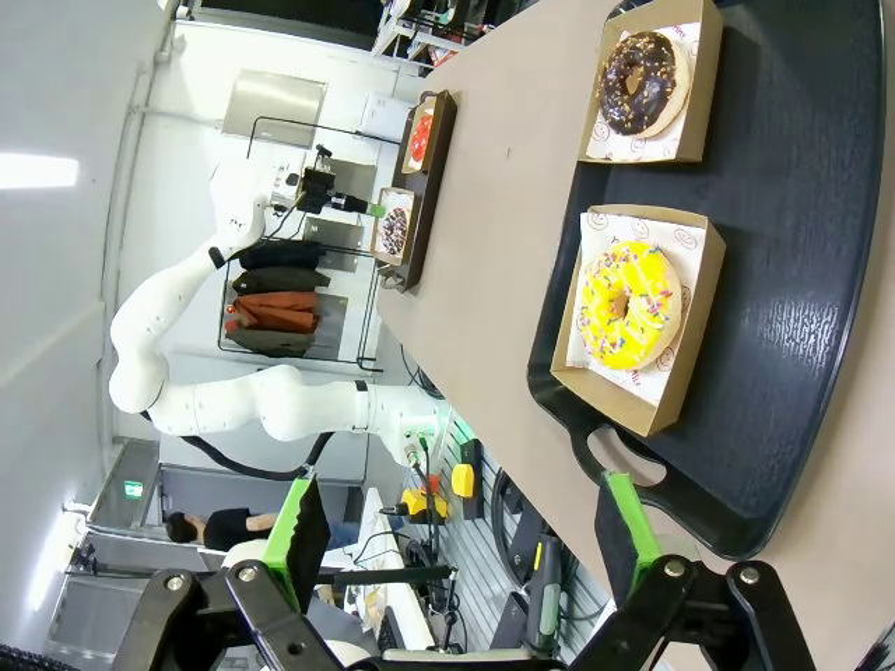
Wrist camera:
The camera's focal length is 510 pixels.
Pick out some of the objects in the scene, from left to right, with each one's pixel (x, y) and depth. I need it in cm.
dark jacket: [266, 280], 392.9 cm
dark jacket: [266, 253], 393.6 cm
dark jacket: [271, 344], 413.5 cm
orange jacket: [287, 312], 404.3 cm
black clothes rack: [361, 359], 460.1 cm
chocolate frosted donut: [395, 224], 98.0 cm
cardboard box: [413, 211], 90.7 cm
black serving tray: [425, 185], 86.4 cm
cardboard box: [432, 105], 85.2 cm
yellow frosted donut: [629, 313], 33.3 cm
cardboard box: [643, 418], 32.0 cm
chocolate frosted donut: [645, 80], 33.0 cm
cardboard box: [704, 51], 28.3 cm
black serving tray: [789, 174], 24.7 cm

